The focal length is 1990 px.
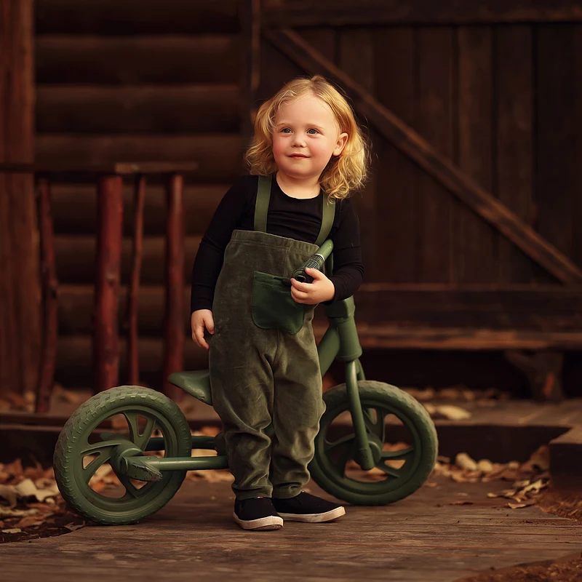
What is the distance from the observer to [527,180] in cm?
1065

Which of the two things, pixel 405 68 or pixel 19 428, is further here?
pixel 405 68

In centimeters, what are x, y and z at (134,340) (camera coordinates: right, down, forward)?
(-75, 23, 949)

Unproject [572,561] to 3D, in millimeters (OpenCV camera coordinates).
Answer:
(826, 796, 5832)

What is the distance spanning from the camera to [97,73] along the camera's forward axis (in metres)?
11.2

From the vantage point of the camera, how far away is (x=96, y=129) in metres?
11.2

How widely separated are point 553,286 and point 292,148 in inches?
170

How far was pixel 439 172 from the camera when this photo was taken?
10.7 m

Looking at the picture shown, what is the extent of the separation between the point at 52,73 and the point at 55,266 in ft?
3.58

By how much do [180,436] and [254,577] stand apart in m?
1.47

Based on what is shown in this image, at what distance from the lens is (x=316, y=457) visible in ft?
24.0

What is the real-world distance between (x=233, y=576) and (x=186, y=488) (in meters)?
2.94

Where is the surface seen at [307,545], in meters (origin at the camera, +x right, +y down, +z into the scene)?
(0.05, 0.79, 6.16)

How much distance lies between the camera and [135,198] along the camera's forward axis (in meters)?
9.45

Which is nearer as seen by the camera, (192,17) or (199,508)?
(199,508)

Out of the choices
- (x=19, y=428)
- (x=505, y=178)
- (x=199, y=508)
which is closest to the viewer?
(x=199, y=508)

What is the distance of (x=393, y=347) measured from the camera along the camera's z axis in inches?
412

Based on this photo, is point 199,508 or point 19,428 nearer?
point 199,508

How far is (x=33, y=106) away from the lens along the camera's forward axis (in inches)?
441

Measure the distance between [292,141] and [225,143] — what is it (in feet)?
14.4

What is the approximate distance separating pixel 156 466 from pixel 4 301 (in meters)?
4.45

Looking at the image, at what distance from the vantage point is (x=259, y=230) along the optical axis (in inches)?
261

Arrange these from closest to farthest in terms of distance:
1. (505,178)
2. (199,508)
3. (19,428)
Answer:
1. (199,508)
2. (19,428)
3. (505,178)
